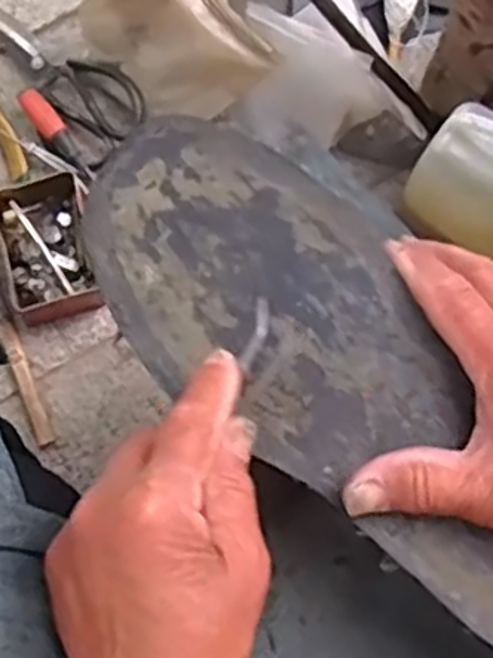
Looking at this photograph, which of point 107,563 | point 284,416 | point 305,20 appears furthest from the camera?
point 305,20

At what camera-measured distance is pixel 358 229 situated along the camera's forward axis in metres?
0.376

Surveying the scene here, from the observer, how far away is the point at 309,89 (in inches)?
30.50

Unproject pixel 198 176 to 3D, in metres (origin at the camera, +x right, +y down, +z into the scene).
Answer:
(-0.022, -0.068, 0.388)

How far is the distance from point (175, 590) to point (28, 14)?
2.266 ft

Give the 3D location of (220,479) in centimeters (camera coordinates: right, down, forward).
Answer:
(-1.0, 5.7, 34.0)

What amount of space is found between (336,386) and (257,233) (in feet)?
0.242

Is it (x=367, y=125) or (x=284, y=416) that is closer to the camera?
(x=284, y=416)

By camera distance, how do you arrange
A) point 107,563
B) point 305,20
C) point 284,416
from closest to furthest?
point 107,563
point 284,416
point 305,20

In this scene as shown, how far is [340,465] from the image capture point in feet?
1.184

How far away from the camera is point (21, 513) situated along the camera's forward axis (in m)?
0.353

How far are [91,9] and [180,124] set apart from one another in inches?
17.14

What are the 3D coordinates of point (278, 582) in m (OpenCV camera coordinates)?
(0.014, 0.111, 0.395)

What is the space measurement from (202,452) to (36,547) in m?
0.085

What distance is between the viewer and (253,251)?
38.3 cm

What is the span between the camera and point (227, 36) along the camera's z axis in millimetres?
757

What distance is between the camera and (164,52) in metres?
0.767

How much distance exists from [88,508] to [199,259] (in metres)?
0.119

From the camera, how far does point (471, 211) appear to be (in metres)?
0.708

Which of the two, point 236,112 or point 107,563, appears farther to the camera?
point 236,112

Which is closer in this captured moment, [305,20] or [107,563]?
[107,563]

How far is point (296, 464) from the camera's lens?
36.3cm

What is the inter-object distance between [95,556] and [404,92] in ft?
1.872
